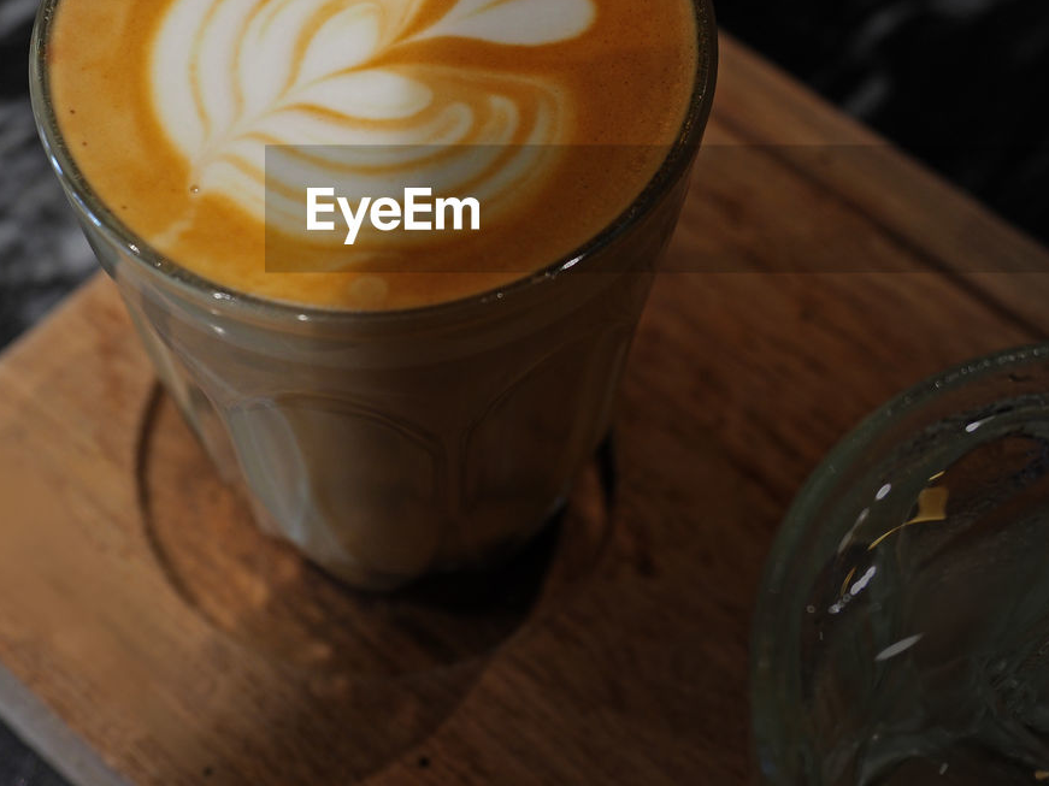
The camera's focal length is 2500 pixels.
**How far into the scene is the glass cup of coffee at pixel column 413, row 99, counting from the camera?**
It's about 0.326 metres away.

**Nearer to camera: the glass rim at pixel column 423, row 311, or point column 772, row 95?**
The glass rim at pixel column 423, row 311, it seems.

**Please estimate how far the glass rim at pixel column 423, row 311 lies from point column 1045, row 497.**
Estimated: 0.096 metres.

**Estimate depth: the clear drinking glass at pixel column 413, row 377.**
0.314 metres or so.

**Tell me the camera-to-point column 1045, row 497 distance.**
I'd estimate 0.339 metres.

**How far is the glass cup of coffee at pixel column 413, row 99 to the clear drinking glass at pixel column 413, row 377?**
Somewhere around 0.037 metres.

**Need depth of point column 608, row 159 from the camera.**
It's roughly 0.318 metres from the lens.

